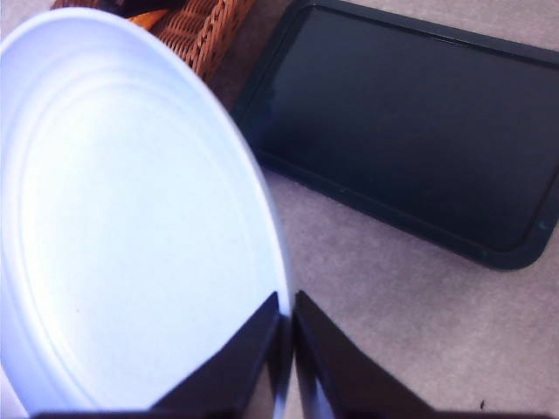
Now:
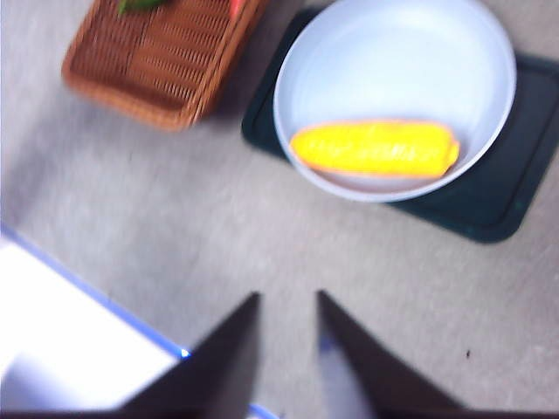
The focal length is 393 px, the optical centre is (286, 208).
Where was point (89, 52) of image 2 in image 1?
hidden
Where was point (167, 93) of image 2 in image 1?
hidden
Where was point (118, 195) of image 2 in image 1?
hidden
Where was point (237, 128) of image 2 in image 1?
hidden
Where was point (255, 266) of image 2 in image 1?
hidden
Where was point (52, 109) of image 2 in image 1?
hidden
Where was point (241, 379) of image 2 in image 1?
on the gripper
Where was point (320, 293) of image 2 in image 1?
on the gripper
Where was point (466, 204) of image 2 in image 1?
[480, 223]
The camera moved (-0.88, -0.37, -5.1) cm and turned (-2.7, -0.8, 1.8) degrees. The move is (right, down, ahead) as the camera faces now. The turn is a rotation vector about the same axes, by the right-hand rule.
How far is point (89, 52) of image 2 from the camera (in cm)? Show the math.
In image 1: hidden, so can't triangulate
Estimated depth ≈ 43.9 cm
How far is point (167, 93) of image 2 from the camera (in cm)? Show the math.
In image 1: hidden, so can't triangulate
Estimated depth ≈ 43.8 cm
